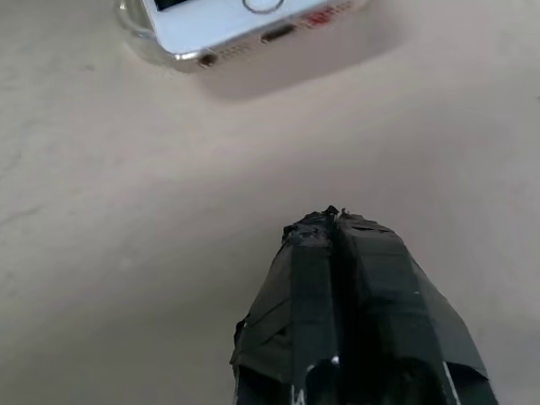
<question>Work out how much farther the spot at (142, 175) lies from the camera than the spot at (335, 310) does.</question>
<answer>4.8cm.</answer>
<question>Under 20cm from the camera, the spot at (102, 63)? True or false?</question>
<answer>True.</answer>
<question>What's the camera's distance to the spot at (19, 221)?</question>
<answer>11.0cm.</answer>
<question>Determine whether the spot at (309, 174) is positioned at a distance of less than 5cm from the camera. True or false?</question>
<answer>False.</answer>
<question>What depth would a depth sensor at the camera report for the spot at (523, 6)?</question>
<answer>12.1cm.</answer>
